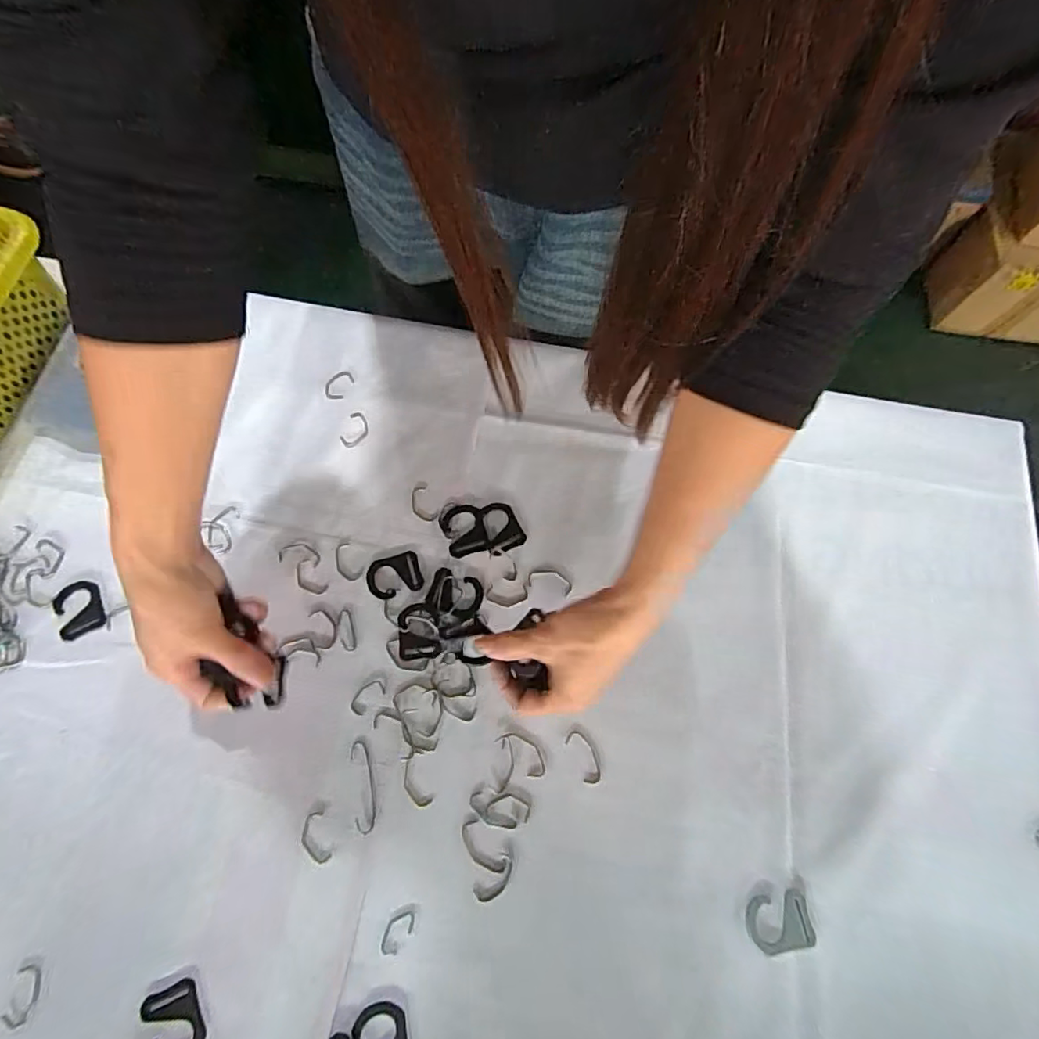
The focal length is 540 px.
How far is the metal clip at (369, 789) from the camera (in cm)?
39.2
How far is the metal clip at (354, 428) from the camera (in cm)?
48.6
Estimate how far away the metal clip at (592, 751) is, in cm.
40.1
